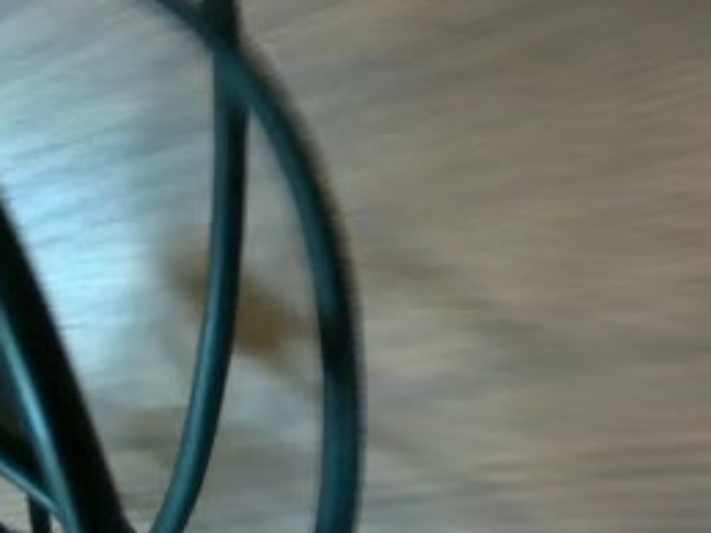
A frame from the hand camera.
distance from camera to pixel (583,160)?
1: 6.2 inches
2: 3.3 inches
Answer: 1
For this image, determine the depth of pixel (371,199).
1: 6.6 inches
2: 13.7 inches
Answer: 1
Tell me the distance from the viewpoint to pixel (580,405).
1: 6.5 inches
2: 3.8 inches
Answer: 1
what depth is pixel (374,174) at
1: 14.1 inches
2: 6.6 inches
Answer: 2
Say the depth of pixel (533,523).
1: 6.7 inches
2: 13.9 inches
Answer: 1
